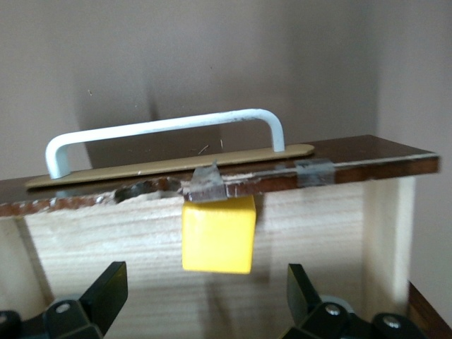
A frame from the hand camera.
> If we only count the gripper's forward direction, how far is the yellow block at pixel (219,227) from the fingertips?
2.5 cm.
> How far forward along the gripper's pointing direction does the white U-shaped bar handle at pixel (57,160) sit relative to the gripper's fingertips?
4.1 cm.
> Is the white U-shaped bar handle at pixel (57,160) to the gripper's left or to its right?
Left.
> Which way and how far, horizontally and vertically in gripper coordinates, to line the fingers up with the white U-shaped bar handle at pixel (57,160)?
Left by 11.2 cm, then up by 6.3 cm.
